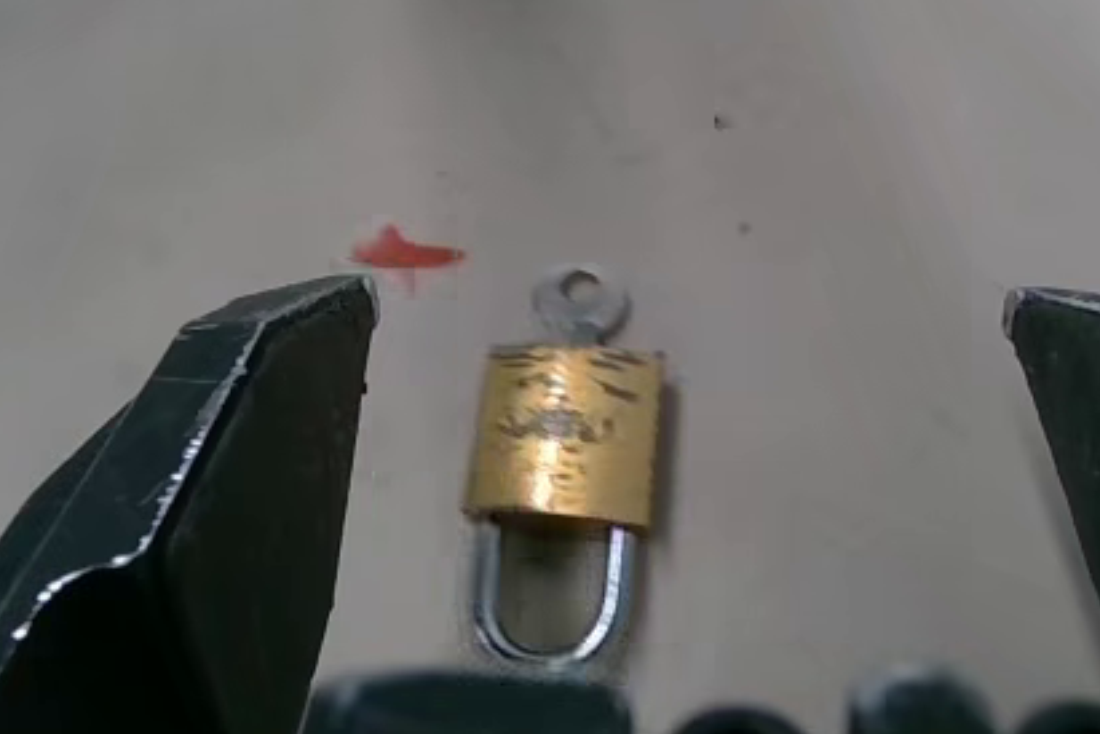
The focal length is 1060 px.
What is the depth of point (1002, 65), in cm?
14.7
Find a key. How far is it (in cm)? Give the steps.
Position in the image: (579, 301)
Endpoints: (531, 306), (630, 306)
Size in the image = 630 - 531 = 99 px
Real size ~ 1.2 cm
Depth = focal length * real size / size in the image = 1060 * 1.2 / 99 = 12.8 cm
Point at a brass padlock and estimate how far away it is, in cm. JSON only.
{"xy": [563, 443], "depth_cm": 11.3}
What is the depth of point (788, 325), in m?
0.128
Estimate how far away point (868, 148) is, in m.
0.142
